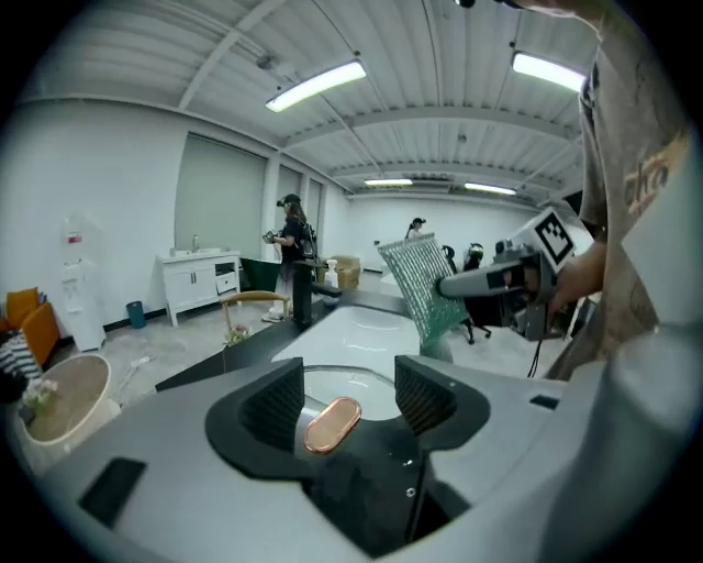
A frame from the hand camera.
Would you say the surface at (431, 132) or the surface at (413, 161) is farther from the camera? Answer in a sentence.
Of the surface at (431, 132) and the surface at (413, 161), the one sitting further away is the surface at (413, 161).
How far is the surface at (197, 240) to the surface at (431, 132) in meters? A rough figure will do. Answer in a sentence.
The straight-line distance between the surface at (197, 240) and the surface at (431, 132) is 3.9 metres.
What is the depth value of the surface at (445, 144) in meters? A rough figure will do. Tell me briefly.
The surface at (445, 144) is at a depth of 2.2 metres.
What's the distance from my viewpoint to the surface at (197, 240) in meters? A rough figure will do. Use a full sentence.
The camera's distance to the surface at (197, 240) comes out to 1.9 metres.
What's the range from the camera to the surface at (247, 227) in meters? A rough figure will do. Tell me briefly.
The depth of the surface at (247, 227) is 2.7 metres.
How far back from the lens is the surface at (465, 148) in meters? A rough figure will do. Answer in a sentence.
The distance between the lens and the surface at (465, 148) is 2.2 metres.
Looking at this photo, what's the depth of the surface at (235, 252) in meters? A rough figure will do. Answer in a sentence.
Relative to the camera, the surface at (235, 252) sits at a depth of 2.0 metres.
